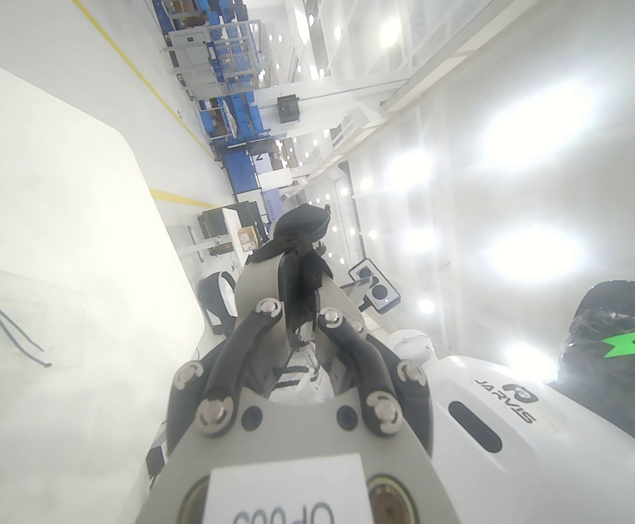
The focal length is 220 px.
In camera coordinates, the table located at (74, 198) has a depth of 37 centimetres.
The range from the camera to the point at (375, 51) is 608 centimetres.
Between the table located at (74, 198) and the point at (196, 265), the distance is 257 centimetres.
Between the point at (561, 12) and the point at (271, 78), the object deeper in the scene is the point at (271, 78).
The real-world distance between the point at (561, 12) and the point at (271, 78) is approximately 595 centimetres.
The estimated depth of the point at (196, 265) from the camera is 275 centimetres.
